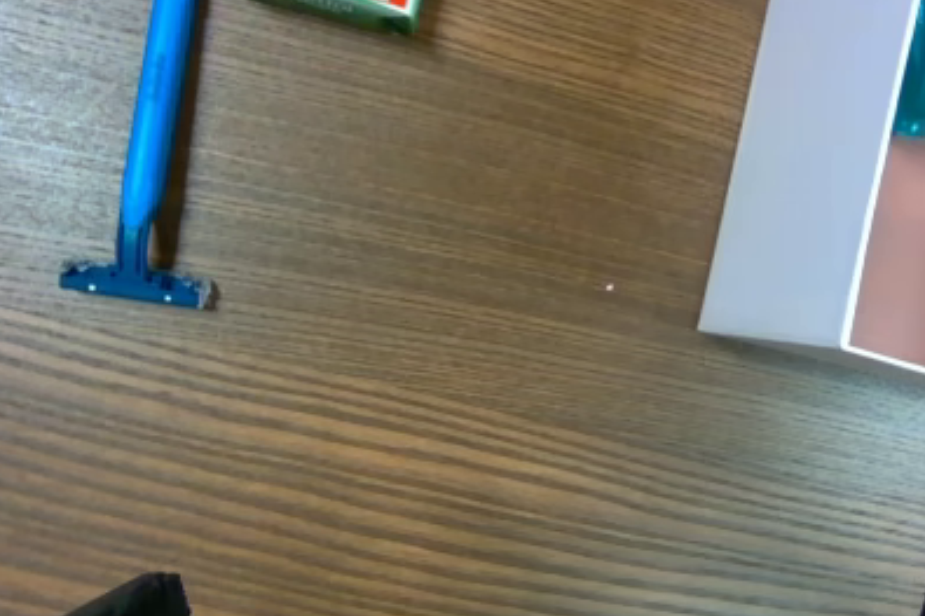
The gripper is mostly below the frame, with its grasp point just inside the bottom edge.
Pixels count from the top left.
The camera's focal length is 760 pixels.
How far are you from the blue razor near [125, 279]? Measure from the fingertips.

20.4cm.

